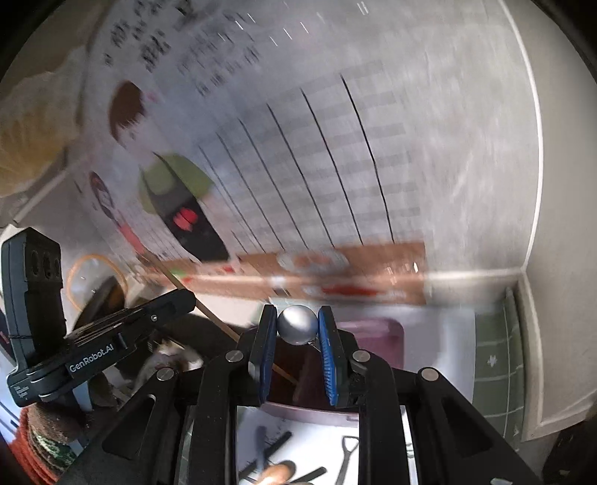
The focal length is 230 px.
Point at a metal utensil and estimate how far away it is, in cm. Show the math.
Location: (297, 324)
Edges: (297, 304), (297, 345)
Span in pixels = 345 − 304 = 41 px
True span ≈ 2.2 cm
Distance from the camera = focal length × true span ÷ span in pixels = 230 × 2.2 ÷ 41 = 12.3 cm
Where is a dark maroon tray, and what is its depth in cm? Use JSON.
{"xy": [377, 336], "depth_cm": 19.6}
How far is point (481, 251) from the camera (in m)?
0.211
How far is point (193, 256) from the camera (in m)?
0.493
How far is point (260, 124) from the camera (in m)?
0.219
